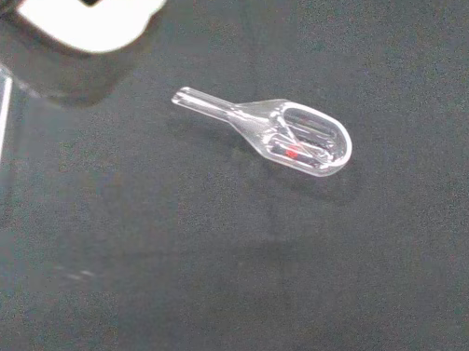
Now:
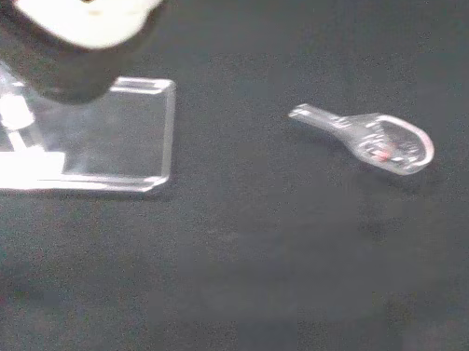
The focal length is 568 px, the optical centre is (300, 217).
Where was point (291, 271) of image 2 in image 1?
[164, 318]
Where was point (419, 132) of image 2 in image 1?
[336, 124]
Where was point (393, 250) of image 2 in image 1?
[301, 280]
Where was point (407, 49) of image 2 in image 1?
[327, 11]
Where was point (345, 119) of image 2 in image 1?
[243, 106]
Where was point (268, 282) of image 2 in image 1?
[130, 337]
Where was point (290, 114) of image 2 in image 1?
[173, 100]
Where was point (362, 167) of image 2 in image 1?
[266, 167]
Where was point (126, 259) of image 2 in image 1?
out of view
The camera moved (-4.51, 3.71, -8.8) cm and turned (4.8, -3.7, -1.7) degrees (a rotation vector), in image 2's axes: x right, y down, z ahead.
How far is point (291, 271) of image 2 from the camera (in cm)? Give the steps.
In image 1: (164, 318)
Lens distortion: small
With the camera's turn undone = (164, 318) rotated by (-4.8, 3.7, 1.7) degrees = (197, 363)
Disparity in x = 197 - 291 = -94 px
Pixels from centre = 197 - 300 = -103 px
Depth = (focal length * move right - pixels from centre * move ahead) / disparity = (568 * (-4.51) - (-103) * (-8.8)) / (-94) = (-2561.68 - 906.4) / (-94) = -3468.08 / (-94) = 36.9 cm
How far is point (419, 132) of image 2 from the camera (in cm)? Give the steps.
In image 1: (336, 124)
Lens distortion: small
With the camera's turn undone = (336, 124) rotated by (-4.8, 3.7, 1.7) degrees = (375, 174)
Disparity in x = 375 - 419 = -44 px
Pixels from centre = 375 - 300 = 75 px
Depth = (focal length * move right - pixels from centre * move ahead) / disparity = (568 * (-4.51) - 75 * (-8.8)) / (-44) = (-2561.68 - (-660)) / (-44) = -1901.68 / (-44) = 43.2 cm
